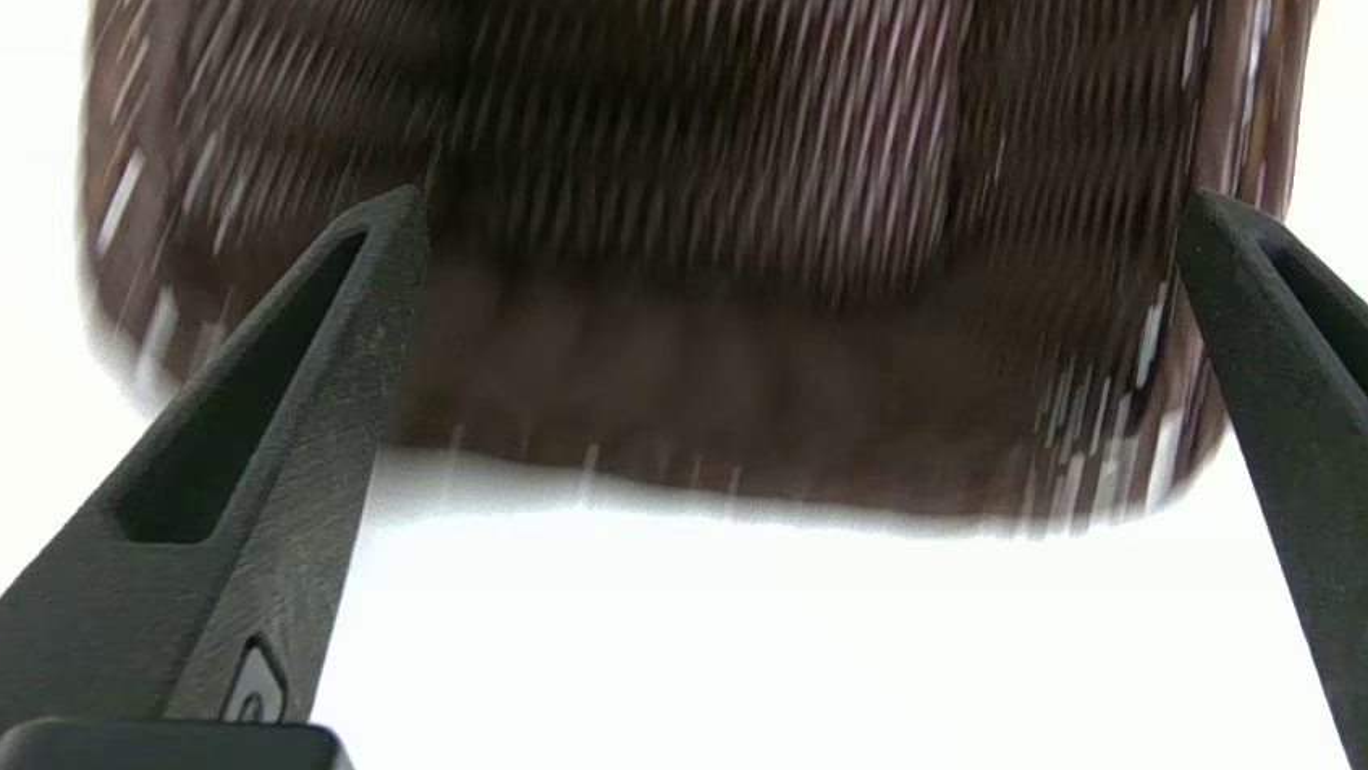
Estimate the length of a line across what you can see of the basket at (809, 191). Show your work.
Physical size: about 20.4 cm
Opposite edges: (96, 10), (1296, 113)
Apparent size = sqrt((1296 - 96)^2 + (113 - 10)^2) = 1204 px
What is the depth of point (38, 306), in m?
0.269
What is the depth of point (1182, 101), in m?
0.191
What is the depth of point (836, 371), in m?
0.227
